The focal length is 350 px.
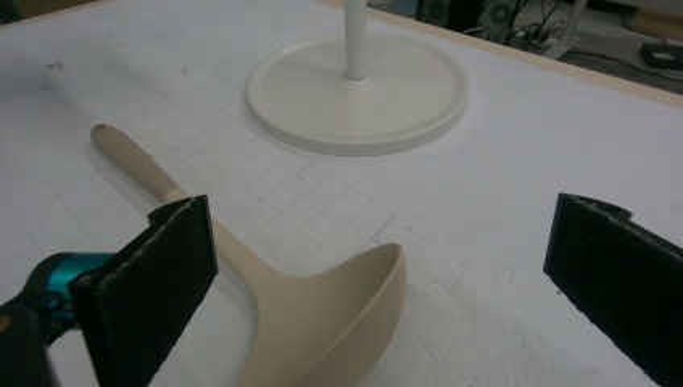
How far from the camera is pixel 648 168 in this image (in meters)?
0.250

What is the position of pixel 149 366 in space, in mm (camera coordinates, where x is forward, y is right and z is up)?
(64, -35, -32)

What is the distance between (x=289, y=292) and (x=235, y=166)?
0.119 metres

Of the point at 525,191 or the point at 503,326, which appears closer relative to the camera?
the point at 503,326

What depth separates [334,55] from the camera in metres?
0.369

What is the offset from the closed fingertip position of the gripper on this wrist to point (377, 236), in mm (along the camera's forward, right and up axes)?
(104, 14, -20)

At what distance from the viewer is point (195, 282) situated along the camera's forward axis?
0.082 metres

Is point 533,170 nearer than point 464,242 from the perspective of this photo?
No

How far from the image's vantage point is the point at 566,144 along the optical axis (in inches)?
10.69

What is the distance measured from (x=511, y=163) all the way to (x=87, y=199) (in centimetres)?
30.7

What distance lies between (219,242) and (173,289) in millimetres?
143

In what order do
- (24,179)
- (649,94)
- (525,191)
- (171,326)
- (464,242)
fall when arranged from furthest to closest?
1. (649,94)
2. (24,179)
3. (525,191)
4. (464,242)
5. (171,326)

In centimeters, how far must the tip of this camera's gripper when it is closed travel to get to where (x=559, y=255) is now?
5.3

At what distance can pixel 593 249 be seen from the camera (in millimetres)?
77

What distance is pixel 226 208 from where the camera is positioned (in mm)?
237

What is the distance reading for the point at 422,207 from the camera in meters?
0.232

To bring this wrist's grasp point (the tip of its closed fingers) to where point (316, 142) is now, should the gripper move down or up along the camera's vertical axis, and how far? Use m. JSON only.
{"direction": "up", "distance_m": 0.045}

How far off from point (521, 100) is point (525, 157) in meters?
0.082

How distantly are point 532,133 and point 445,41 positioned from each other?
186 millimetres

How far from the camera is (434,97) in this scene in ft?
0.993

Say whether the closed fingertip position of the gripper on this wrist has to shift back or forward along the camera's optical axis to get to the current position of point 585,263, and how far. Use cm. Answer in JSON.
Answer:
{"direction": "back", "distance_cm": 3.3}

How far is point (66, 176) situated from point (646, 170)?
42.8cm

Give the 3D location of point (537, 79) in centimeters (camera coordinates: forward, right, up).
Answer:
(34.1, 19.2, 11.1)

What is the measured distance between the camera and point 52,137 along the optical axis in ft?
0.986

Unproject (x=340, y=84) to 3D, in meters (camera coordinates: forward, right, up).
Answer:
(0.326, 0.000, 0.101)

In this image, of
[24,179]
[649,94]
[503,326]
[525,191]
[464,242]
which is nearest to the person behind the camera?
[503,326]

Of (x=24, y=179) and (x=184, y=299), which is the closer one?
(x=184, y=299)
